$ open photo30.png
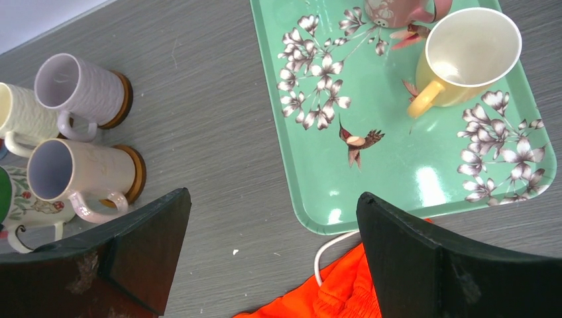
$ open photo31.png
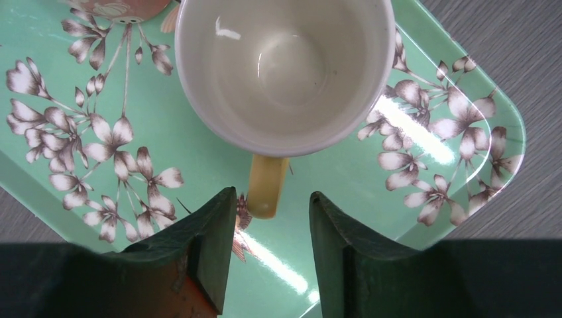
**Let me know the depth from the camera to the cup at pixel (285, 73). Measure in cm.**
20.3

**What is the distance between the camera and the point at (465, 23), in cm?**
18.9

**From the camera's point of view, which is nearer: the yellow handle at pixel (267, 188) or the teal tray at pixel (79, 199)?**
yellow handle

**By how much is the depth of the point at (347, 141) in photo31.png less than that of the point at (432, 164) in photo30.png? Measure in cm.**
15.3

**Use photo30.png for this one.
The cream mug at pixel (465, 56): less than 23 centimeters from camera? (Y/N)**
N

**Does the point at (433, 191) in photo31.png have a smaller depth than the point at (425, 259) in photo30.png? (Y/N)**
N

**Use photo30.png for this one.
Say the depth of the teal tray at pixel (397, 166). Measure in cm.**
37.6

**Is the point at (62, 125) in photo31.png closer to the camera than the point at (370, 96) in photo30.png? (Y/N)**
Y

